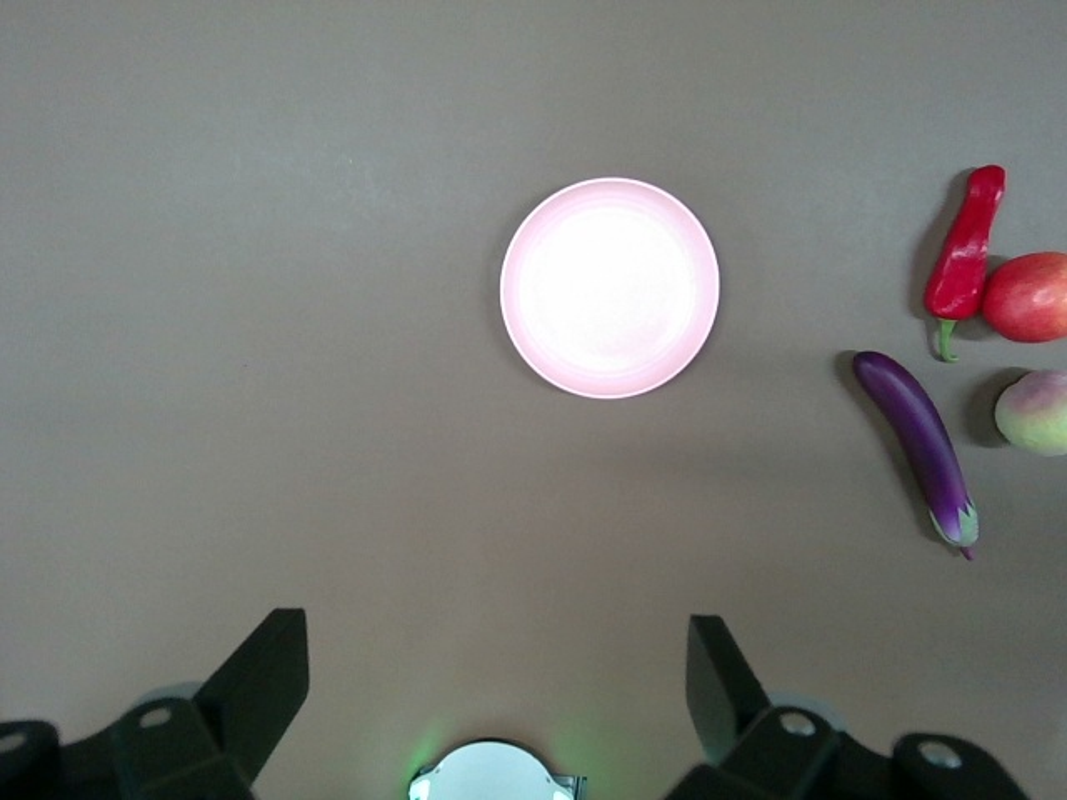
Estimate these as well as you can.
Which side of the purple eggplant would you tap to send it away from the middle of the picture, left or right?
Left.
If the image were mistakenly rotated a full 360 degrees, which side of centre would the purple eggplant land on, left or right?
Right.
